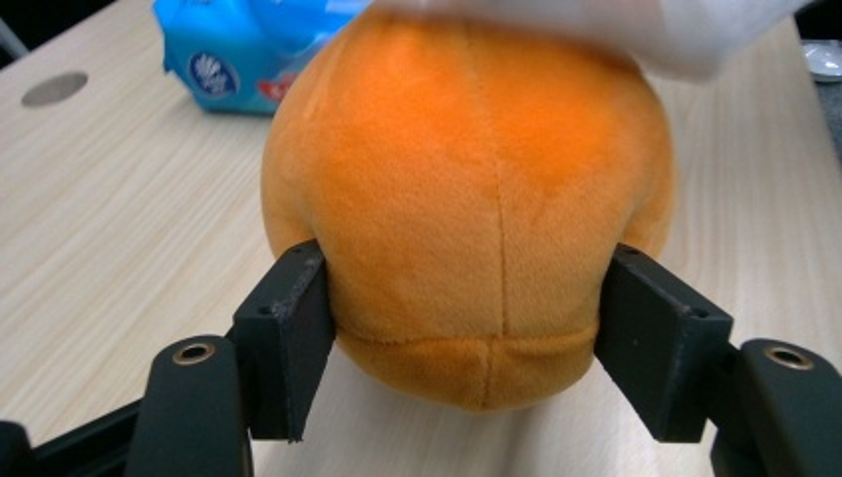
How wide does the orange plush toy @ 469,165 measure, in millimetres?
~74 millimetres.

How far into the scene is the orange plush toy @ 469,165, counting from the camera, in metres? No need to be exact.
~0.08 metres.

